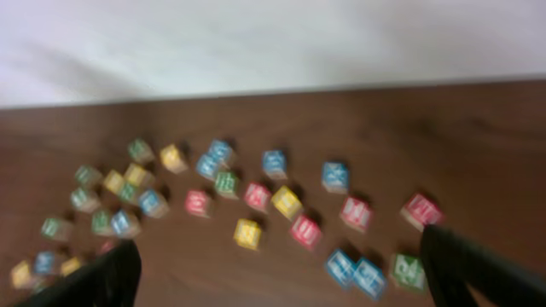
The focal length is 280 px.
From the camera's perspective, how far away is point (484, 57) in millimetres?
397

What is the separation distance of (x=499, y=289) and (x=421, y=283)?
0.339 metres

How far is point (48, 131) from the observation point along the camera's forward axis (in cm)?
65.4

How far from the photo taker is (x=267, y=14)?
14.70 inches

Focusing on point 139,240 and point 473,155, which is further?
point 139,240

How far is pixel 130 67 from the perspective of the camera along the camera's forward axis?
20.47 inches

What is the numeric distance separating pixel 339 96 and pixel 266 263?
30.6cm

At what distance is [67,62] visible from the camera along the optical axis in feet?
1.729

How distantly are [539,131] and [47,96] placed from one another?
971mm

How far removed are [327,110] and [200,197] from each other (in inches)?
10.31

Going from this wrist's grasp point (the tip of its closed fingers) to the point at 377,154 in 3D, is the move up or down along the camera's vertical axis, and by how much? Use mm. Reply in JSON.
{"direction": "up", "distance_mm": 31}

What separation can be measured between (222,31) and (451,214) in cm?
41.8

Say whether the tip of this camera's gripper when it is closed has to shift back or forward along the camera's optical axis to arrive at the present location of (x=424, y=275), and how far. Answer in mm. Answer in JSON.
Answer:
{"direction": "forward", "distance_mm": 229}

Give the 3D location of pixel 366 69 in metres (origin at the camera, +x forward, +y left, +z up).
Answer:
(0.449, -0.156, 0.135)

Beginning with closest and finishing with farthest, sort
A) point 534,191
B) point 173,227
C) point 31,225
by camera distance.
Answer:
point 534,191 → point 173,227 → point 31,225

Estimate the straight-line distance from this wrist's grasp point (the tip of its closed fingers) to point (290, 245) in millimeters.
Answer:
338

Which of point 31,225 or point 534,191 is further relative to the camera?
point 31,225

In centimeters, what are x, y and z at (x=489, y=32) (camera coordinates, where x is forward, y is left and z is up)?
(35.8, -28.6, 15.6)

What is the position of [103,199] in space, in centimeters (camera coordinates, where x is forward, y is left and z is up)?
(53.5, 32.4, -9.1)

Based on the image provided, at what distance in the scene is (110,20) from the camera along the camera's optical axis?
415 millimetres

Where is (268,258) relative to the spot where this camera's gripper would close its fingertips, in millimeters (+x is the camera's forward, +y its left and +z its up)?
(321, 3, -125)

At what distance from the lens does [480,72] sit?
1.399 feet

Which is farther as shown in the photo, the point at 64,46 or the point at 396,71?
the point at 64,46

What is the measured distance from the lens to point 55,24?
1.436 feet

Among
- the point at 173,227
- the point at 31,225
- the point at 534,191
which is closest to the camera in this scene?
the point at 534,191

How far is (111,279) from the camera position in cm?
7.6

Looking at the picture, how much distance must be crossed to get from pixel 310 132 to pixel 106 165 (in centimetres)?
42.2
